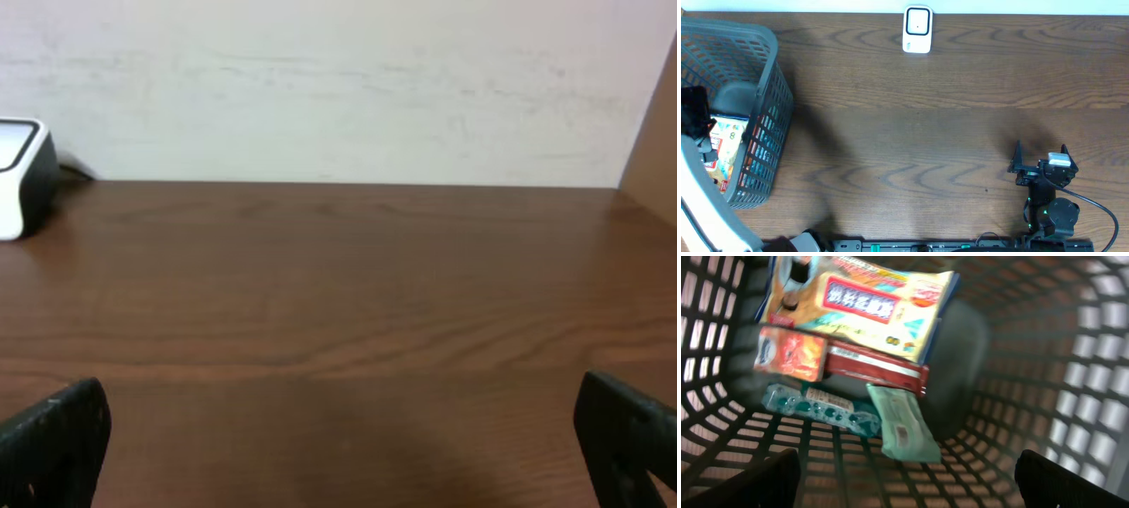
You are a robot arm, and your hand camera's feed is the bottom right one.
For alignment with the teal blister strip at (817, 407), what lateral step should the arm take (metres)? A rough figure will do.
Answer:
0.11 metres to the left
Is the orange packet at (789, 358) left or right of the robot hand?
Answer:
Left
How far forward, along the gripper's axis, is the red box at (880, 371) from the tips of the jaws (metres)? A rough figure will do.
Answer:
0.24 metres
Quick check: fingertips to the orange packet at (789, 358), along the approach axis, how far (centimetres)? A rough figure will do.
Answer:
19 centimetres
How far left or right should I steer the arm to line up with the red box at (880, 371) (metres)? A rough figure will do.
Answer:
0.04 metres to the left
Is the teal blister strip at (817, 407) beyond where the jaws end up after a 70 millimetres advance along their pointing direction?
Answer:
Yep
